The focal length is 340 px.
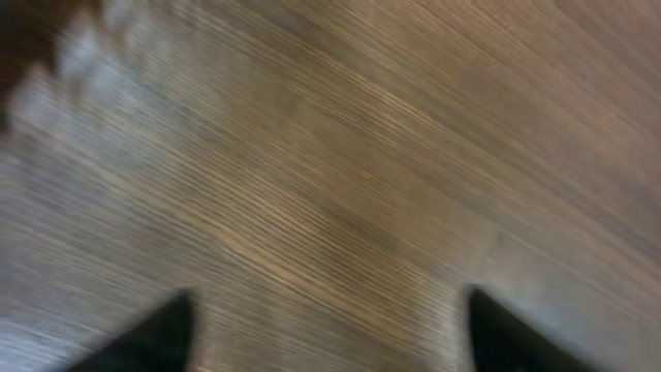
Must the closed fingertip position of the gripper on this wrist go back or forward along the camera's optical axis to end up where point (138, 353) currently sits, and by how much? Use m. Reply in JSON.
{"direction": "back", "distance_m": 0.026}

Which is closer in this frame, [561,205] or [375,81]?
[375,81]

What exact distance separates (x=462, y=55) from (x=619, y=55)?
0.156m

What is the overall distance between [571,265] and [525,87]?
137mm

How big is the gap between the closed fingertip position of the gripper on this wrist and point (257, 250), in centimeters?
10.0

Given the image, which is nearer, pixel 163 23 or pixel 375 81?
pixel 163 23

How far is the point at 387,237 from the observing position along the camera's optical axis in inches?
8.22

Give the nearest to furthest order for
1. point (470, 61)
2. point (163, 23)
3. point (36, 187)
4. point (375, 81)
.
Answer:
point (36, 187) → point (163, 23) → point (375, 81) → point (470, 61)

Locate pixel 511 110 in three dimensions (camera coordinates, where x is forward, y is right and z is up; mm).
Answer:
(242, 133, 56)

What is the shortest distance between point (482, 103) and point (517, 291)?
13.4 centimetres

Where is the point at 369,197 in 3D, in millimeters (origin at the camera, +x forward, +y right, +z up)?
(207, 25, -6)

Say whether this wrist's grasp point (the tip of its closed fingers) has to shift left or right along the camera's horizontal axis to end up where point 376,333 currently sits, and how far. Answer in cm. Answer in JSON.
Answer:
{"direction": "right", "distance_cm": 3.0}

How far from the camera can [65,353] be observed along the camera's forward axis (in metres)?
0.160

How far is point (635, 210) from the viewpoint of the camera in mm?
270

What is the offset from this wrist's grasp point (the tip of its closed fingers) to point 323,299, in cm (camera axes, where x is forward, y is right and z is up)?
(10.0, -0.2, -3.1)

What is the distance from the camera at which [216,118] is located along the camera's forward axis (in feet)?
0.609

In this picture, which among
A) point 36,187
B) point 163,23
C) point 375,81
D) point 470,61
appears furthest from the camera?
point 470,61

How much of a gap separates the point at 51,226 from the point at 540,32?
342 mm

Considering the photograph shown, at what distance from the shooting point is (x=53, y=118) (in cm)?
16.5

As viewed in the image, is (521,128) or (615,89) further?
(615,89)

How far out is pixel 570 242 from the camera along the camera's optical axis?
0.249 metres

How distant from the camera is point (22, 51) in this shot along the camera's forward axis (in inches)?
6.41

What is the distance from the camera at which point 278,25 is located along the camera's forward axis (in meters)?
0.199

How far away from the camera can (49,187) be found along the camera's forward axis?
0.162 m

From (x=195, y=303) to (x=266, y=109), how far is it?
0.372ft

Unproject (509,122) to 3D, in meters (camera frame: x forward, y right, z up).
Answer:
(0.241, 0.131, 0.047)

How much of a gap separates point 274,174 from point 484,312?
135 millimetres
